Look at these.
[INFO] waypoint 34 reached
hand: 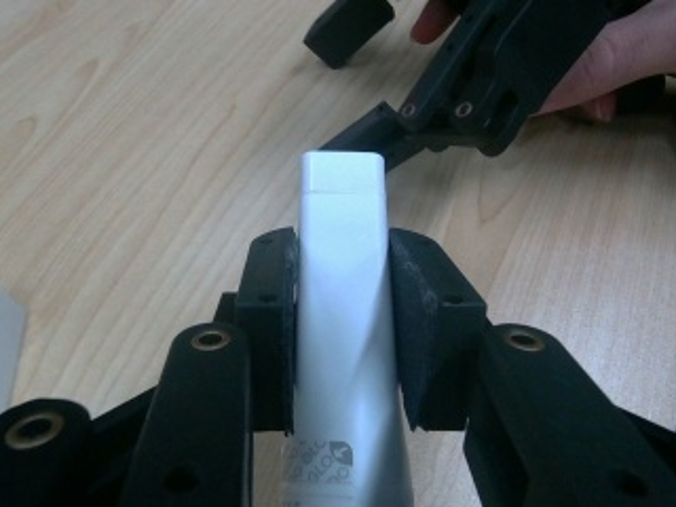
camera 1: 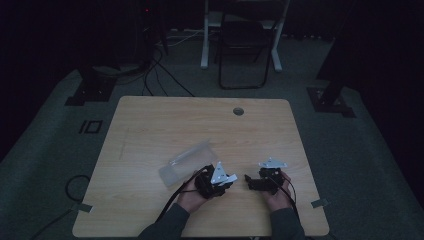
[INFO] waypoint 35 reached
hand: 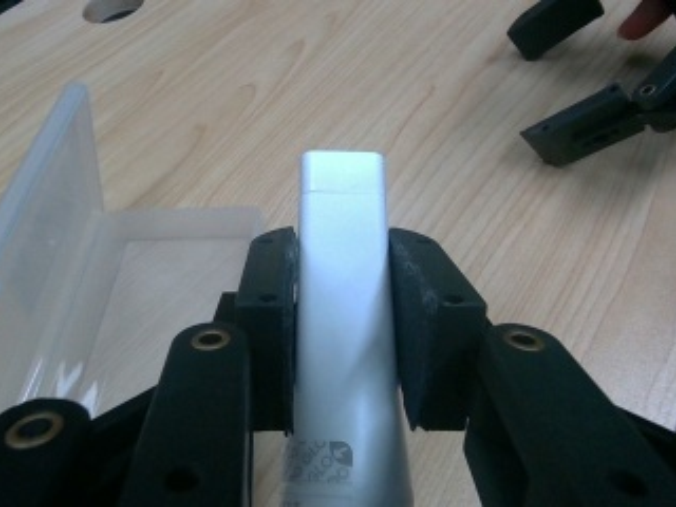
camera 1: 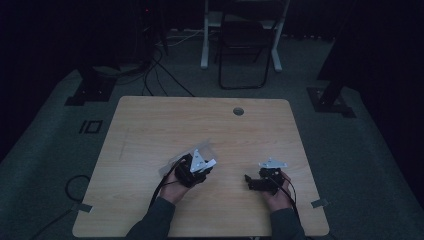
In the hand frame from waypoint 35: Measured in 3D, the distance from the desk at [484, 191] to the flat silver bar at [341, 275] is 147 millimeters.
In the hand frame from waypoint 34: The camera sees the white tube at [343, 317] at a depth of 86 millimeters.
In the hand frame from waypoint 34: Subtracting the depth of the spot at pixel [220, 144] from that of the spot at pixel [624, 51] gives -51 millimeters.
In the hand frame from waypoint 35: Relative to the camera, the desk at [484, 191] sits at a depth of 214 millimeters.
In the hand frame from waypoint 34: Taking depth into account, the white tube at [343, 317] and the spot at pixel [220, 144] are 149 millimeters apart.
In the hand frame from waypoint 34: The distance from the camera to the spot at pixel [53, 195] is 193 millimeters.
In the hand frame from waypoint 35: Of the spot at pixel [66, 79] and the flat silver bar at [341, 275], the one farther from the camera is the spot at pixel [66, 79].
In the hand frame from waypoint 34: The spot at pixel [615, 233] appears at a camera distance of 183 millimeters.
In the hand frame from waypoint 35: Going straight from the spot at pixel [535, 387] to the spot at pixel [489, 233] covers 145 millimeters.
